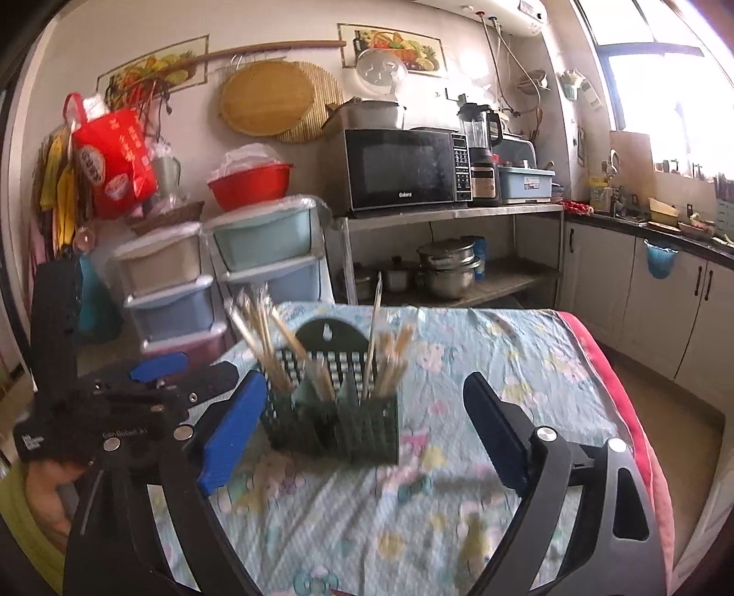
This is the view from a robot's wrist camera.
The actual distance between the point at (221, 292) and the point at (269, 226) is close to 10 inches.
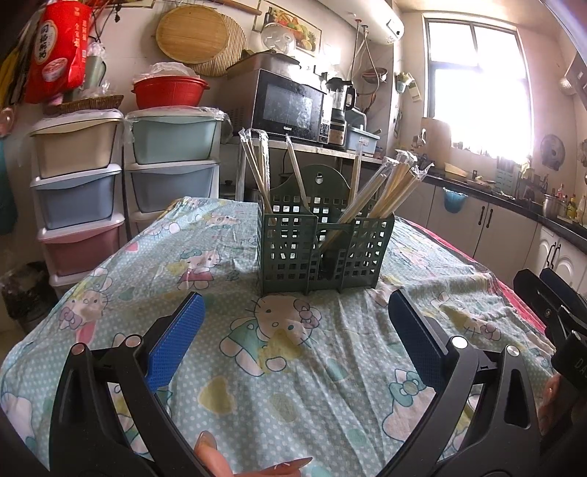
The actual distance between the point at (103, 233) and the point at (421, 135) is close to 79 inches.
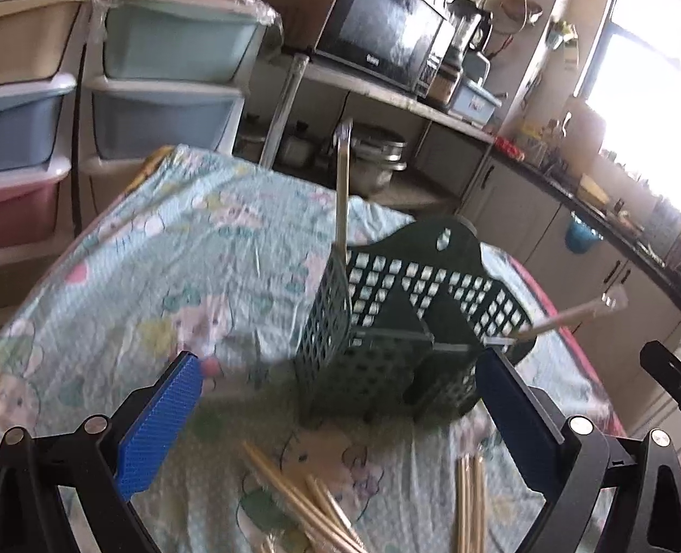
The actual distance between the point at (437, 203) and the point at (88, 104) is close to 51 inches.
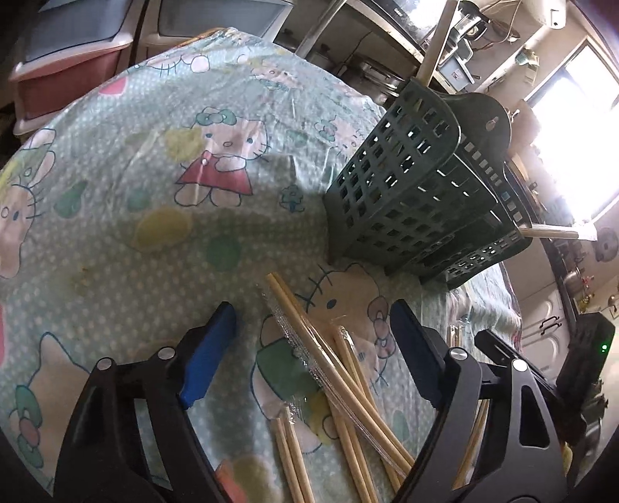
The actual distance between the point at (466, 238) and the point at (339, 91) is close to 14 inches.
